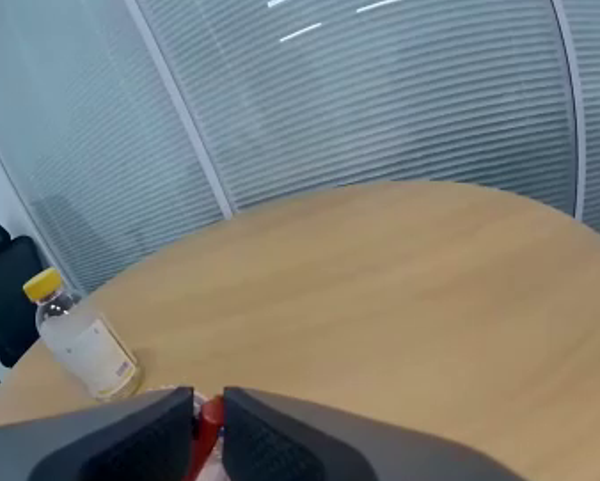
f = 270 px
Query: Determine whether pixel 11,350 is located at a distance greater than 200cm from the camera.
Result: no
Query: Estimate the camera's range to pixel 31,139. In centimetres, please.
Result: Looks like 73cm.
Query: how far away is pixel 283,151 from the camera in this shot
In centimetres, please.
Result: 78cm.
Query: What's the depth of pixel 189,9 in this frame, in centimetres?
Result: Around 58cm.
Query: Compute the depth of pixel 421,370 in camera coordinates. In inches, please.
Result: The depth is 9in.
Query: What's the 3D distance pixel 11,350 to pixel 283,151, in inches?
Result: Estimated: 62in.
